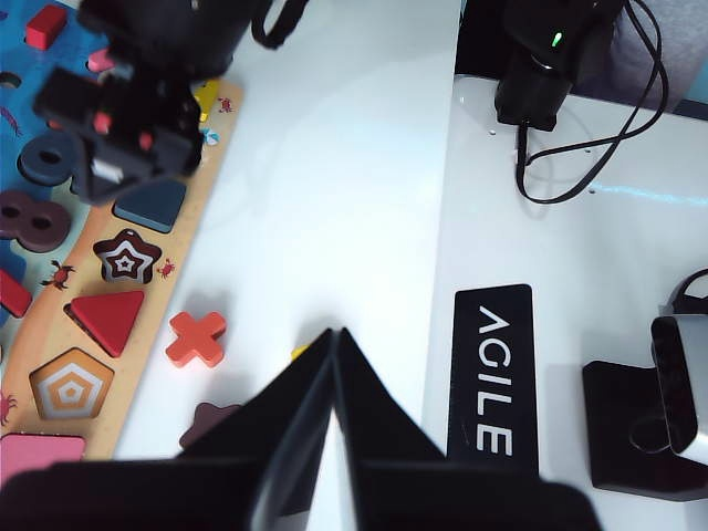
### Report the depth value at the black plate at [492, 370]. [cm]
The estimated depth of the black plate at [492, 370] from the camera is 48.5 cm.

### Report the depth value at point [685, 239]. [cm]
The estimated depth of point [685, 239] from the camera is 60.7 cm.

### Report the depth value at point [335, 51]. [cm]
The estimated depth of point [335, 51] from the camera is 59.3 cm.

### Report the depth value at point [254, 198]. [cm]
The estimated depth of point [254, 198] from the camera is 46.5 cm.

### Report the depth value at the white table at [333, 167]. [cm]
The estimated depth of the white table at [333, 167] from the camera is 50.1 cm.

